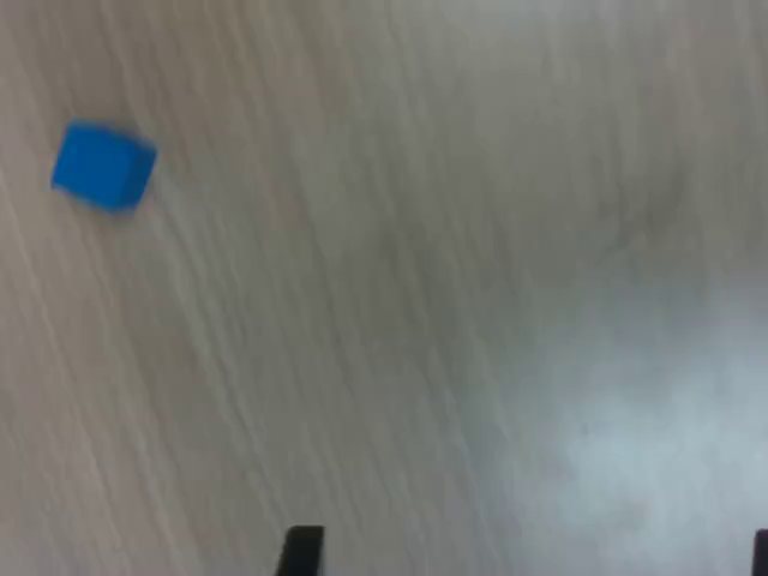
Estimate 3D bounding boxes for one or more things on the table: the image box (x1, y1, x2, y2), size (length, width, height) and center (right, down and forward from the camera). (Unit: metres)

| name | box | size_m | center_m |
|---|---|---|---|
| blue cube | [52, 121, 157, 211] | [0.027, 0.027, 0.027] | [-0.103, -0.047, 0.279] |

